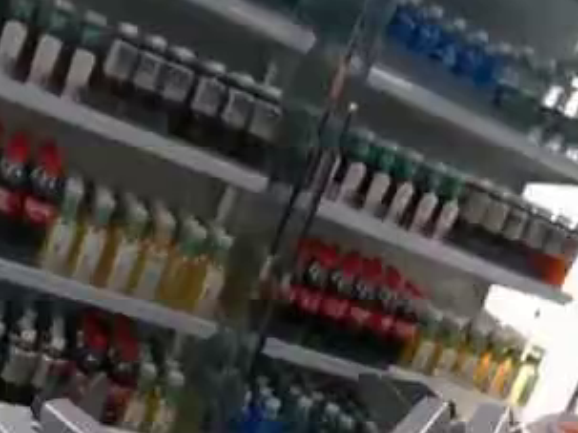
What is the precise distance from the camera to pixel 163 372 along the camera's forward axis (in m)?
1.462

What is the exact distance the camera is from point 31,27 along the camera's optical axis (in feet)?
4.090

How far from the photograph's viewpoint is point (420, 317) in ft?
5.567

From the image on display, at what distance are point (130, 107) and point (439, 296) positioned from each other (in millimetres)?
1207

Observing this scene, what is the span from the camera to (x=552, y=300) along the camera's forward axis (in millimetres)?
1877

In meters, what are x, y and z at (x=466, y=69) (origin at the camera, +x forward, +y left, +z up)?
(1.685, -0.441, 0.372)

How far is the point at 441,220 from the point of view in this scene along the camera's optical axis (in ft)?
5.559

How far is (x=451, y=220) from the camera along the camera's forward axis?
5.576 ft

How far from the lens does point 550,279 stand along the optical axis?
6.203 ft

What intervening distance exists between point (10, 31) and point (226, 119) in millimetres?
495

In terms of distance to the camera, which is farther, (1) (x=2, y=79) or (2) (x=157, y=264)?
(2) (x=157, y=264)

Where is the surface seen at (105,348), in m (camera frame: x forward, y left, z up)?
(1.380, 0.416, -0.299)

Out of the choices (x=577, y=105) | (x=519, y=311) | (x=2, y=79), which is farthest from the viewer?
(x=519, y=311)

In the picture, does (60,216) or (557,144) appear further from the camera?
(557,144)

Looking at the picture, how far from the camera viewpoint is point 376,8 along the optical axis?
1367mm

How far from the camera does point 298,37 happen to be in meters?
1.472

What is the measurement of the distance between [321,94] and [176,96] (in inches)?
12.47

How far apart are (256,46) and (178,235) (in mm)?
532

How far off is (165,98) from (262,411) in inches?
30.81

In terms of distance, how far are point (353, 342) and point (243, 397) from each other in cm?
35.9

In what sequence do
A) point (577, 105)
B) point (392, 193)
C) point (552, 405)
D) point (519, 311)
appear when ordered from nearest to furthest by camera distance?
point (392, 193)
point (577, 105)
point (519, 311)
point (552, 405)

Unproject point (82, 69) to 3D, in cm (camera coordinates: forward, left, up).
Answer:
(128.3, 43.4, 30.9)
